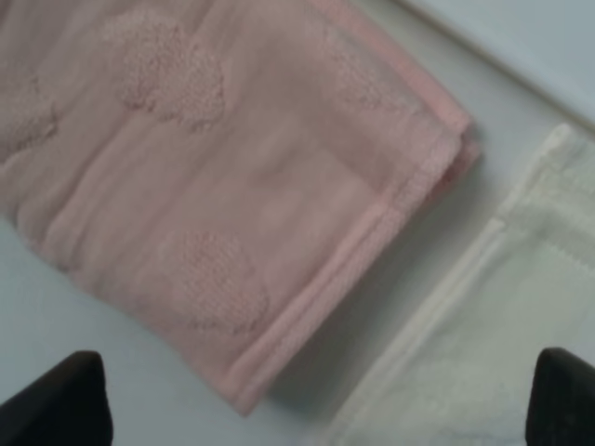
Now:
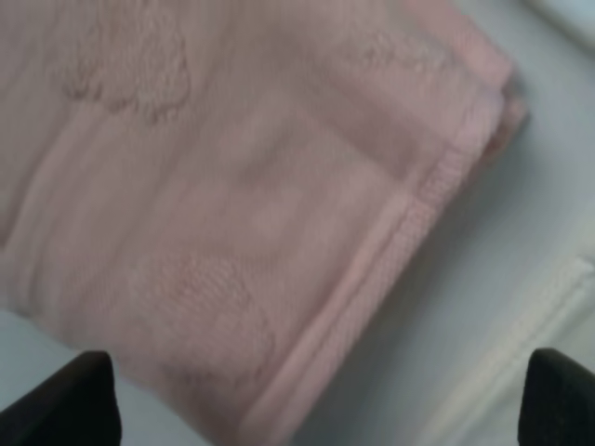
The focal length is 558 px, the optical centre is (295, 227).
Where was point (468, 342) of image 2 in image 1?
[407, 296]
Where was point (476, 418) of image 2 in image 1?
[417, 361]
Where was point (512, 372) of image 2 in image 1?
[444, 321]
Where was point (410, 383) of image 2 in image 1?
[362, 332]
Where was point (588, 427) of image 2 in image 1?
on the gripper
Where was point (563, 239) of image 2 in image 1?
[479, 210]
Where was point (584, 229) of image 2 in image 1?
[495, 202]
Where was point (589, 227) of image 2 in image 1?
[499, 200]
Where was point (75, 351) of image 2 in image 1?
[84, 310]
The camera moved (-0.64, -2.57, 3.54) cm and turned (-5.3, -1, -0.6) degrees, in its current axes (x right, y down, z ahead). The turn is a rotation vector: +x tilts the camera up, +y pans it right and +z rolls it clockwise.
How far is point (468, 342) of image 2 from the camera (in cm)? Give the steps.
Same point in image 1: (407, 296)
Lens distortion: small
With the camera's turn undone = (407, 296) rotated by (5.3, 1, 0.6) degrees = (416, 245)
Shift in y = 245 - 342 = -97 px
Pixels from centre = 245 - 227 = 18 px
Depth = (focal length * move down - pixels from centre * move ahead) / shift = (558 * (-2.57) - 18 * 3.54) / (-97) = (-1434.06 - 63.72) / (-97) = -1497.78 / (-97) = 15.4 cm
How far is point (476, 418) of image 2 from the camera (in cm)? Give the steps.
Same point in image 1: (417, 361)
Lens distortion: small
With the camera's turn undone = (417, 361) rotated by (5.3, 1, 0.6) degrees = (424, 309)
Shift in y = 309 - 418 = -109 px
Pixels from centre = 309 - 227 = 82 px
Depth = (focal length * move down - pixels from centre * move ahead) / shift = (558 * (-2.57) - 82 * 3.54) / (-109) = (-1434.06 - 290.28) / (-109) = -1724.34 / (-109) = 15.8 cm
